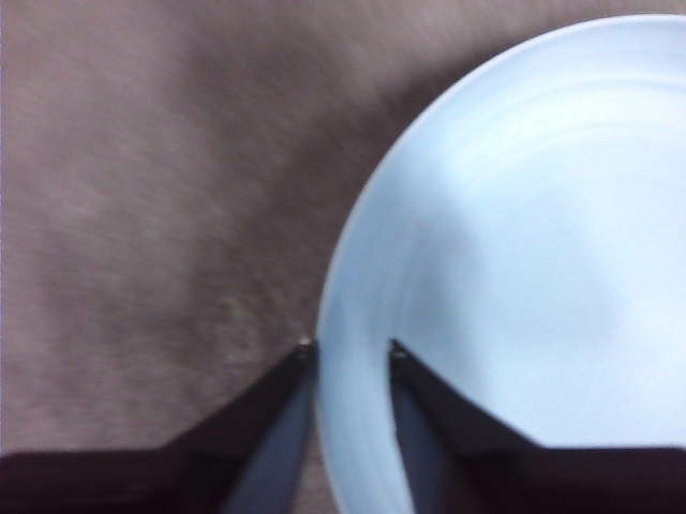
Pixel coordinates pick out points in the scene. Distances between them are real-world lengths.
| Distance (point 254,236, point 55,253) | 7.6 cm |
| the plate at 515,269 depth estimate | 17.5 cm |
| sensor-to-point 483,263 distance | 17.4 cm |
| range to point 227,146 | 18.9 cm |
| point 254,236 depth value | 18.5 cm |
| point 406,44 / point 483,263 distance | 9.2 cm |
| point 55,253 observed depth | 18.6 cm |
